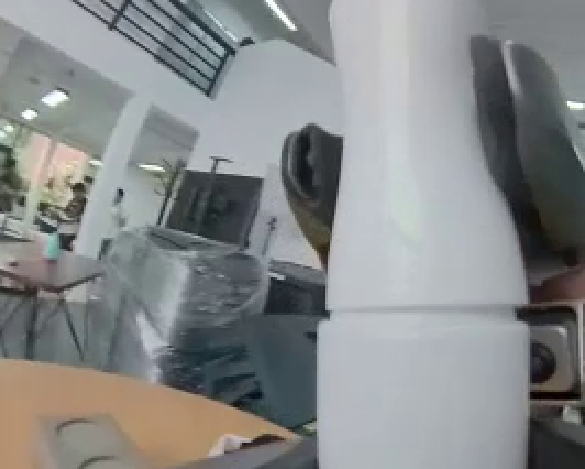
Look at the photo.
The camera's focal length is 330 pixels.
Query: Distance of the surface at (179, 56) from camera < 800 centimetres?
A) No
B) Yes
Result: B
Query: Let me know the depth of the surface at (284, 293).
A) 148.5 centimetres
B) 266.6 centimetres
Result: B
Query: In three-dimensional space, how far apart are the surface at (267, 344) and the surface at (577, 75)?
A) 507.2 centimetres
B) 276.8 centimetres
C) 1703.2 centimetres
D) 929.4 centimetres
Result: D
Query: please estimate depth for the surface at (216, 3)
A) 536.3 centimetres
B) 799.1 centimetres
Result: B
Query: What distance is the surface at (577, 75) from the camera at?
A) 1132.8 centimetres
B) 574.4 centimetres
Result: B
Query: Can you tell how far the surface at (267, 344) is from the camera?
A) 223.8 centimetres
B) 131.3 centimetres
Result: B
